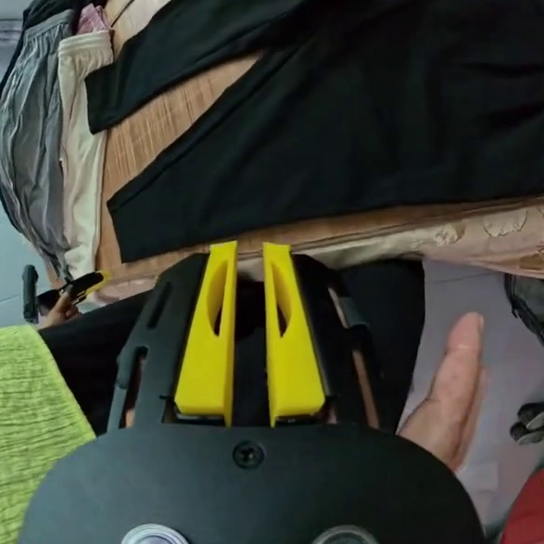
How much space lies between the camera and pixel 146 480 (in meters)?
0.04

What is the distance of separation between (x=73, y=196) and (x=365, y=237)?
0.82 meters

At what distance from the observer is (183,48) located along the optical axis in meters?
0.36

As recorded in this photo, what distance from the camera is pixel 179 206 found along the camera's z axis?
475 mm

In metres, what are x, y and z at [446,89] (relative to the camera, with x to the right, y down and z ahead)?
(0.215, -0.215, 0.224)

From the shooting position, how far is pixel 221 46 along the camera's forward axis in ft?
1.07

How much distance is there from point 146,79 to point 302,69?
0.37 meters

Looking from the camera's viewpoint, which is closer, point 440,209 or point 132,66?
point 440,209

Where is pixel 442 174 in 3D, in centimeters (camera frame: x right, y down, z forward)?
(20.5, -11.3, 25.8)

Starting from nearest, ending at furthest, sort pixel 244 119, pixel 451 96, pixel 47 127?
pixel 451 96, pixel 244 119, pixel 47 127

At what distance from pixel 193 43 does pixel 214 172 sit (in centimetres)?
26.7

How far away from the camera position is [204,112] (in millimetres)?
390

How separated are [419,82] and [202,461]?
385 mm

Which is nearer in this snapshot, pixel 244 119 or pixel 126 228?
pixel 244 119

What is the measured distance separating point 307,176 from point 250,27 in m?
0.26

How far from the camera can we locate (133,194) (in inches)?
21.14

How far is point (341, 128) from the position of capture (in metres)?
0.30

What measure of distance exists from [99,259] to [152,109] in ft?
1.63

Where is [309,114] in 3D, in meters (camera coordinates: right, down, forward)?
(0.053, -0.214, 0.313)

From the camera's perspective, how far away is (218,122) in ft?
1.25

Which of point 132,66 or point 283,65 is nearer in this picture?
point 283,65

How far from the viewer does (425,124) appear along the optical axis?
0.25 m

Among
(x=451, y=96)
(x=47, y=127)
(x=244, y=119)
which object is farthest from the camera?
(x=47, y=127)
